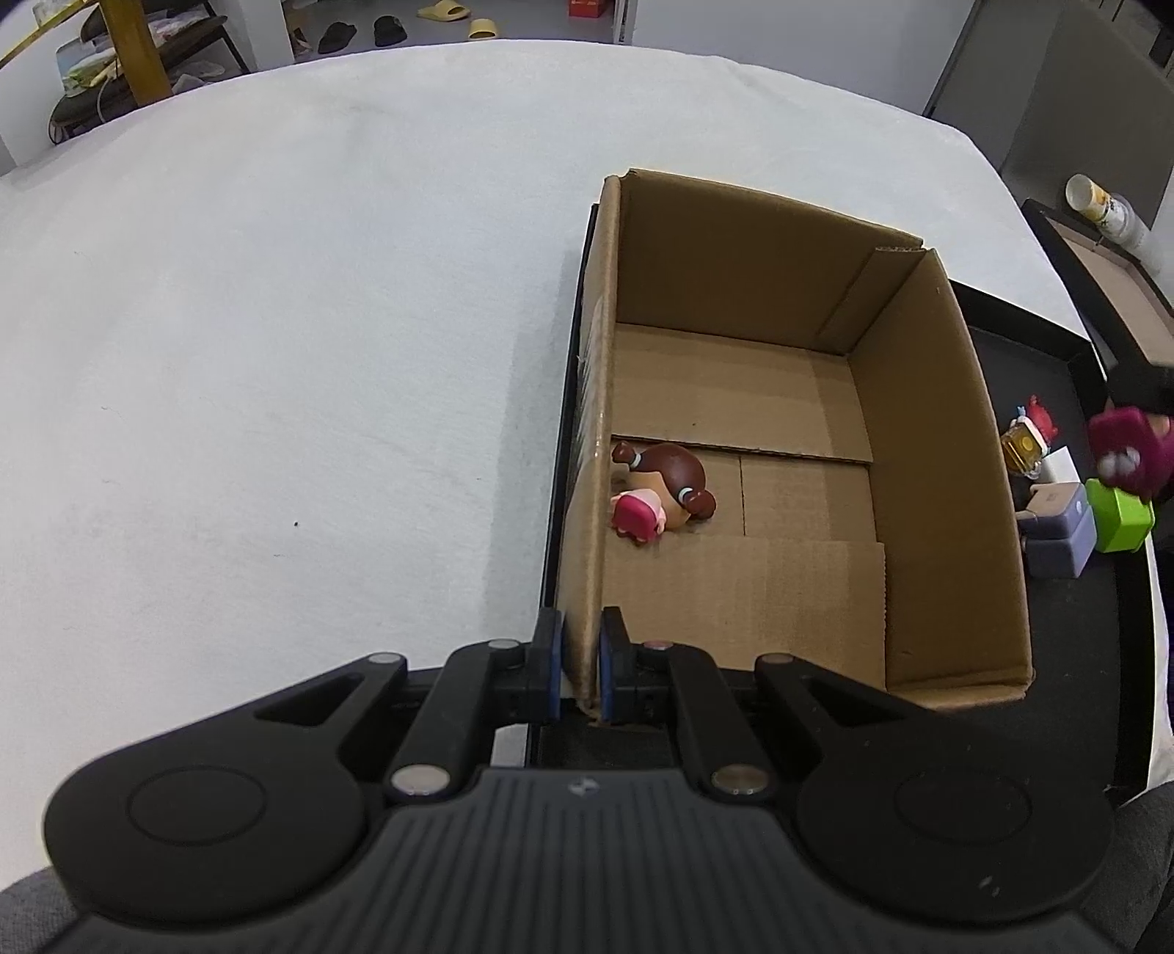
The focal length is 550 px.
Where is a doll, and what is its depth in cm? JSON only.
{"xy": [666, 492], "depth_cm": 20.4}
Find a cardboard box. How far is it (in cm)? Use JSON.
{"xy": [789, 339], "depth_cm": 25.2}
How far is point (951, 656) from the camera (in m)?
0.16
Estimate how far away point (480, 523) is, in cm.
22.5
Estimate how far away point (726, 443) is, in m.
0.23
